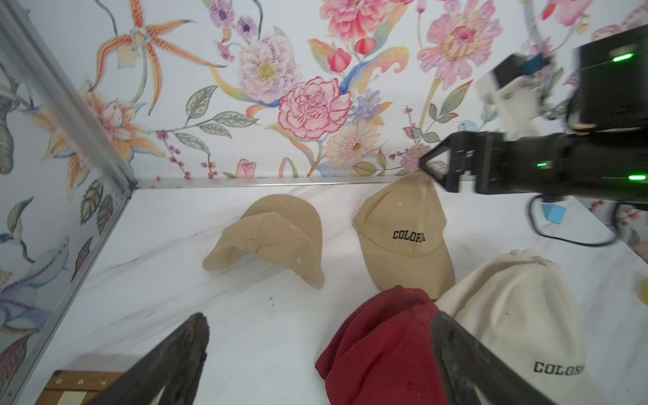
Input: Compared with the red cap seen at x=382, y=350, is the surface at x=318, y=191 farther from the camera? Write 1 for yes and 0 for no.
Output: 1
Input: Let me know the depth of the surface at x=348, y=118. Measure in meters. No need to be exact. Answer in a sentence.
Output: The depth of the surface at x=348, y=118 is 0.51 m.
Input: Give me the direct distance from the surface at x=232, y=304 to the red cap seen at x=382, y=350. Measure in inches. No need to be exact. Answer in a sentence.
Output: The vector from the surface at x=232, y=304 to the red cap seen at x=382, y=350 has a length of 10 in.
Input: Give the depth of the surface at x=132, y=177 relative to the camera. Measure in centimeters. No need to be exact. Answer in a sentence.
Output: In camera coordinates, the surface at x=132, y=177 has a depth of 53 cm.
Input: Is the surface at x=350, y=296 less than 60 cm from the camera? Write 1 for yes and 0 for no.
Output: 1
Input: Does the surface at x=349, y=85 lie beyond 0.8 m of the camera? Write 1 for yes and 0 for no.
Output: 0
